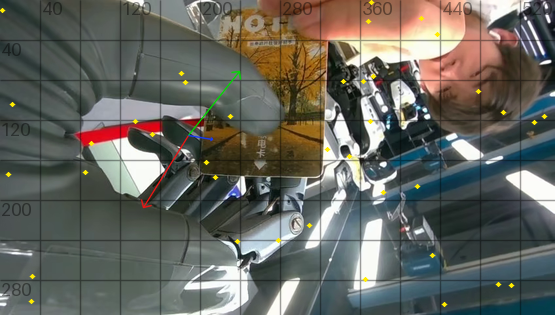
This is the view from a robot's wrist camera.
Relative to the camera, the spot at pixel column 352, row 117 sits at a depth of 6.0 ft.
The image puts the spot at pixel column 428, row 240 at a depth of 6.4 ft.
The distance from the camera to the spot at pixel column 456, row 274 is 6.5 ft.
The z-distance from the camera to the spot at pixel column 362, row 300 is 7.8 ft.
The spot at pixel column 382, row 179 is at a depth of 6.6 ft.
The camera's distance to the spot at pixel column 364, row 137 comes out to 5.9 ft.
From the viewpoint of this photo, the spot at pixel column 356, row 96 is 6.4 ft away.
